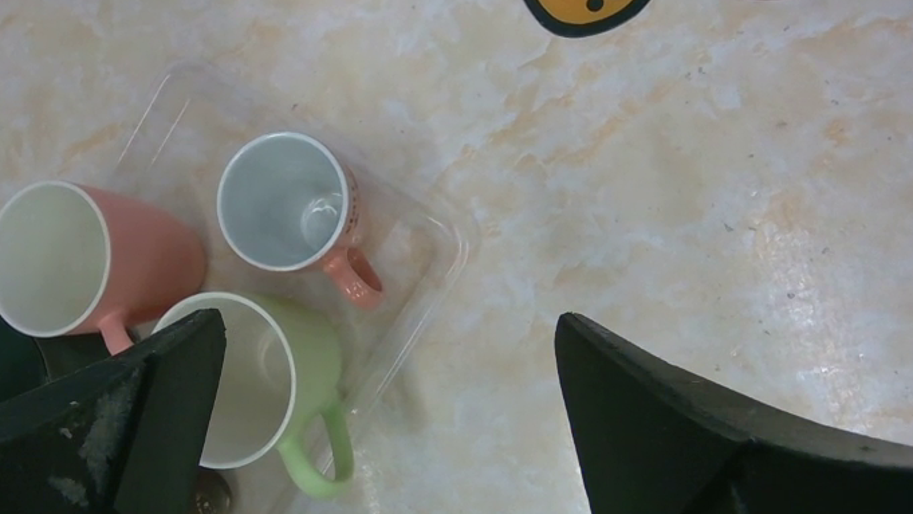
If you nudge a selection box from the green cup near column 267, row 373 to the pink cup near column 81, row 286 on this image using arrow keys, do you press left or right?
Left
With a barrier placed midway between the green cup near column 267, row 373 and the pink cup near column 81, row 286, which side of it in the image, left or right, would the arm reach to grab the green cup near column 267, row 373?
Right
